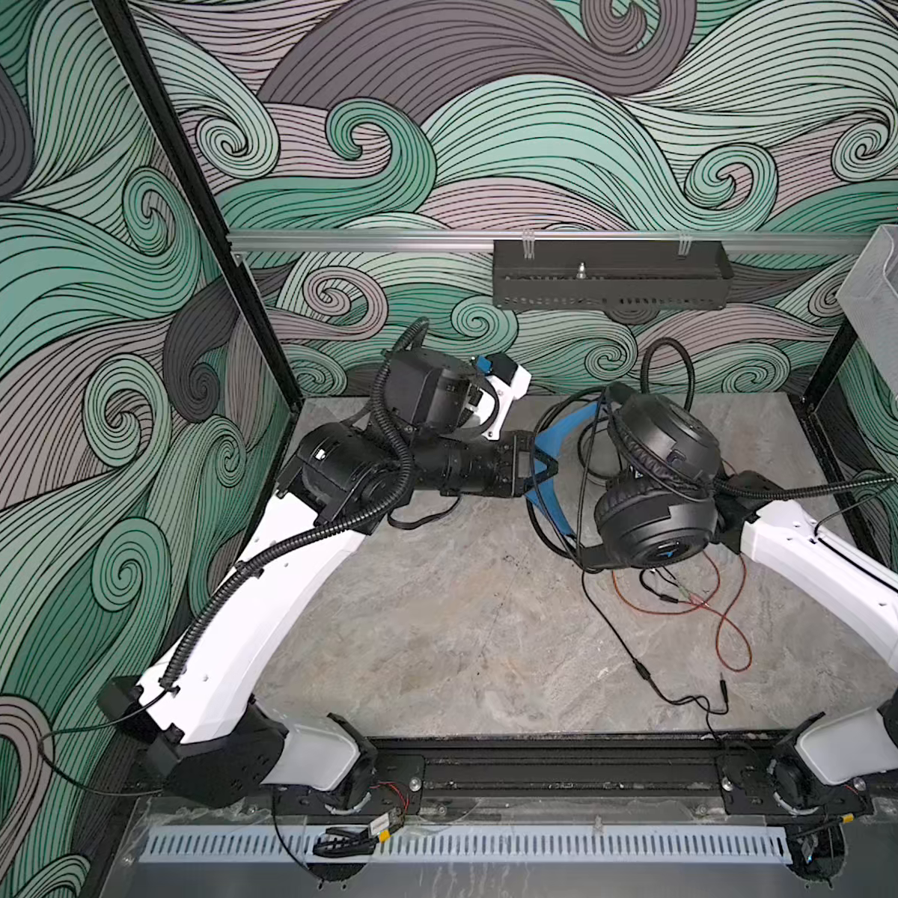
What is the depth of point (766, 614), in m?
0.915
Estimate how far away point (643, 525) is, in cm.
42.4
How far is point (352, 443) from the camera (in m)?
0.424
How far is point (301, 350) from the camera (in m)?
1.188
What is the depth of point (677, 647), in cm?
88.1
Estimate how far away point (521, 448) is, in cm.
52.4
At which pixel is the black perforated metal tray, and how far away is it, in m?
(616, 275), 0.983 m
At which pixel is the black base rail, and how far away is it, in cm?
(740, 777), 74.6 cm
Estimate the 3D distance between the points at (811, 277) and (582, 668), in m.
0.855
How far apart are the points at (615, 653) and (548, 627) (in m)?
0.114
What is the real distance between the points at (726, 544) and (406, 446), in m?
0.365
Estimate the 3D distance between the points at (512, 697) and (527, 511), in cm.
39.9
